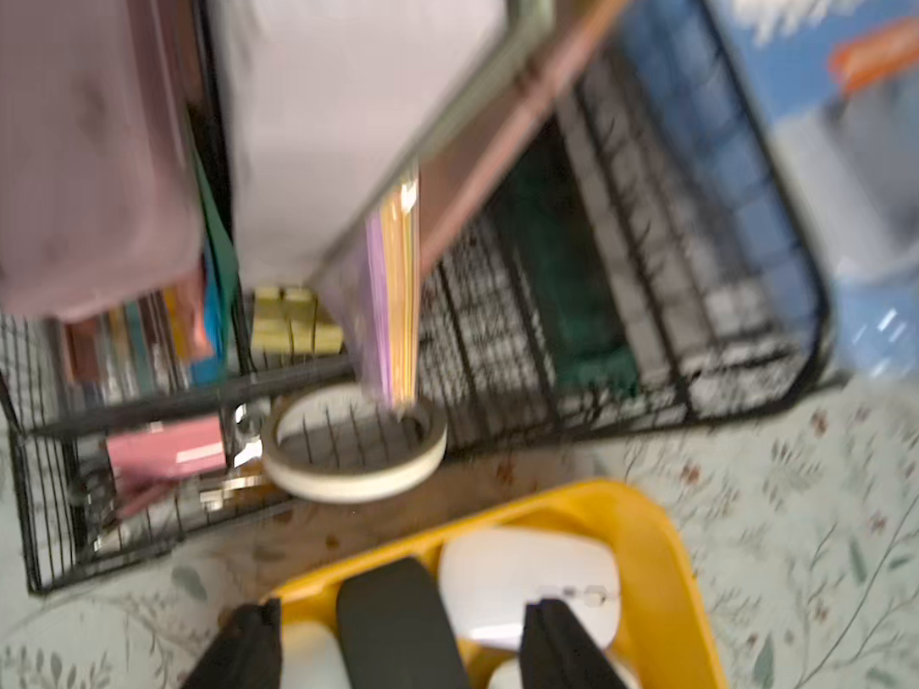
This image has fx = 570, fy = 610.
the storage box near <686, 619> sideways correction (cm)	15.3 right
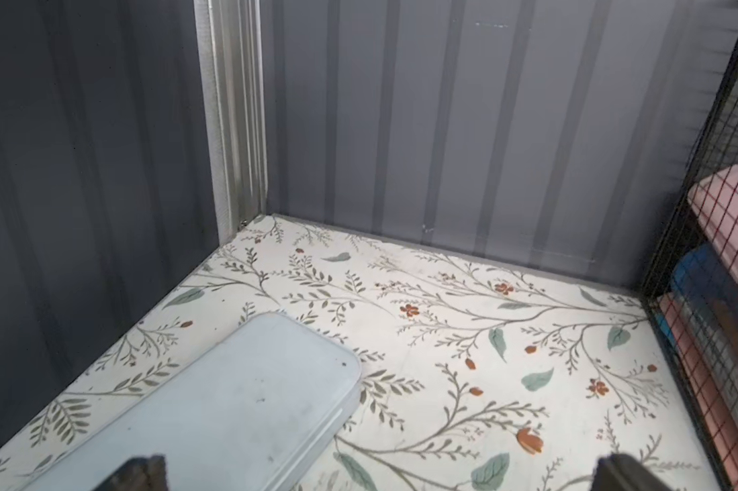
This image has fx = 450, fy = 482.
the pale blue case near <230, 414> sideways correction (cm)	7.6 left
